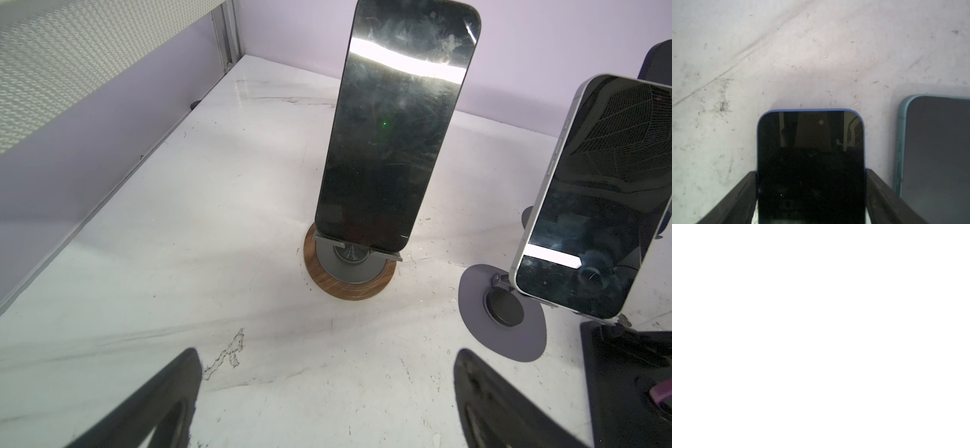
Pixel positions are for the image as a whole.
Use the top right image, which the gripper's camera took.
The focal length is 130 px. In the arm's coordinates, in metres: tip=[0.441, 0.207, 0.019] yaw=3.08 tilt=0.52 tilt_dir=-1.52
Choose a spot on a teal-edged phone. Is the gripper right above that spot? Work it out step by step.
Teal-edged phone: at (951, 150)
Going straight down, the gripper lands at: (807, 177)
Gap right in the image: about 0.094 m
Gap up in the image: about 0.020 m
Image right, in the arm's axes = (cos(yaw), sin(yaw)) = (cos(3.08), sin(3.08)) = (-0.998, 0.062)
Image up, in the arm's axes = (-sin(yaw), cos(yaw)) = (-0.062, -0.998)
Move = gap right * image right + gap up * image up = 0.094 * (-0.998, 0.062) + 0.020 * (-0.062, -0.998) = (-0.095, -0.014) m
Target = tip + move = (0.441, 0.207) + (-0.095, -0.014) = (0.346, 0.193) m
Length of the move = sqrt((-0.095)^2 + (-0.014)^2) = 0.096 m
Lined up (within 0.02 m)? 0.096 >= 0.02, so no
